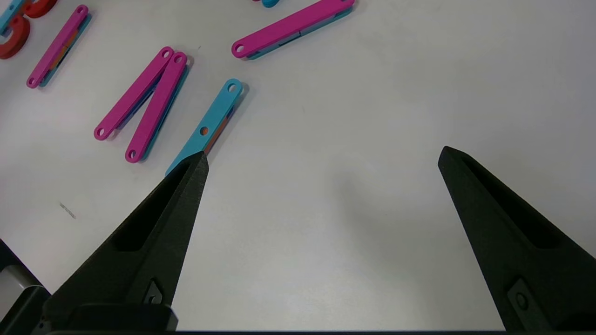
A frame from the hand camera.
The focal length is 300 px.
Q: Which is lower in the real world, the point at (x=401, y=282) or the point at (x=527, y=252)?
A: the point at (x=401, y=282)
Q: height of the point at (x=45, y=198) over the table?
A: about 0 mm
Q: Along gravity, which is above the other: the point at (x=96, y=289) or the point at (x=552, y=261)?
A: the point at (x=96, y=289)
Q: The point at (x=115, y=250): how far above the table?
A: about 183 mm
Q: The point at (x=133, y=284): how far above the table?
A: about 186 mm
